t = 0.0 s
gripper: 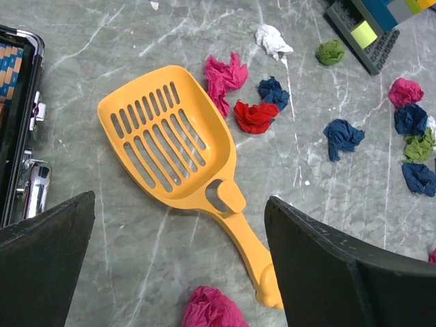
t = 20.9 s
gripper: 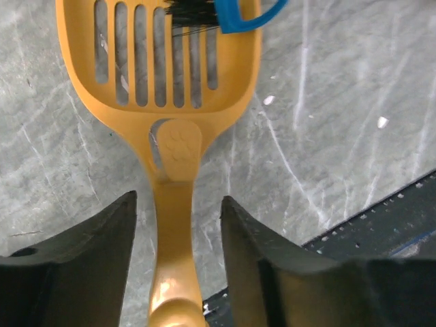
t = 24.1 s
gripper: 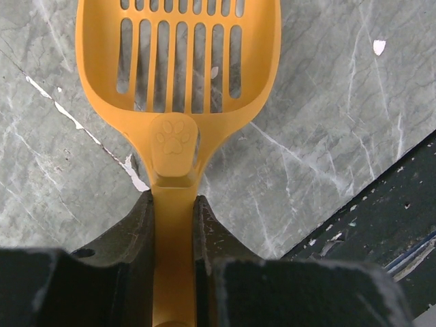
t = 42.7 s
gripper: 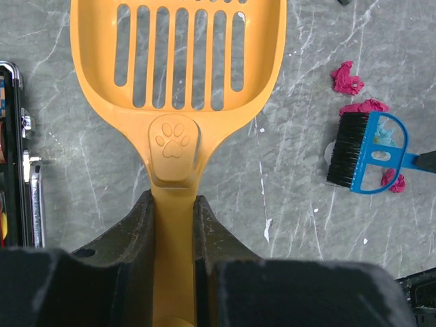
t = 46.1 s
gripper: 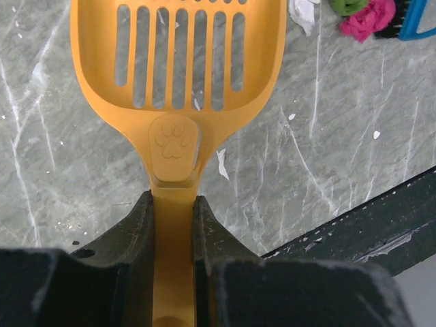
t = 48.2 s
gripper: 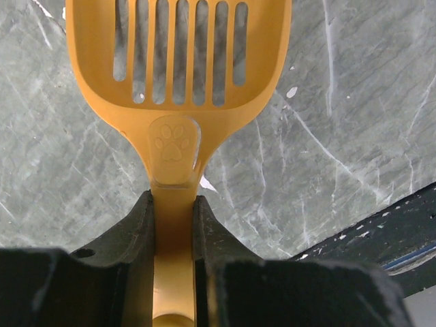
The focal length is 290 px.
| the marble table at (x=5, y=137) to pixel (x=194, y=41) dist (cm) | 14.4 |
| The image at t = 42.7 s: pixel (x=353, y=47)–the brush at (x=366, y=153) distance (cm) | 19.5 |
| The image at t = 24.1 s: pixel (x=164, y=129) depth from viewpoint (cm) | 11.5 |
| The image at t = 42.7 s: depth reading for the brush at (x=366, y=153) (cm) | 39.2 |
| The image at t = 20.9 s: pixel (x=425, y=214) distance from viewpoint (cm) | 30.5 |
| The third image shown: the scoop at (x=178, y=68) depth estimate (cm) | 17.9 |
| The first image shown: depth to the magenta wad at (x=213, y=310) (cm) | 22.3 |
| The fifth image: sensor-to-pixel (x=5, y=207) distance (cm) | 24.6 |
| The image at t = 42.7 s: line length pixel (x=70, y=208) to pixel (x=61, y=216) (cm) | 1.2 |
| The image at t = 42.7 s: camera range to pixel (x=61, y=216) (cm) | 30.2 |
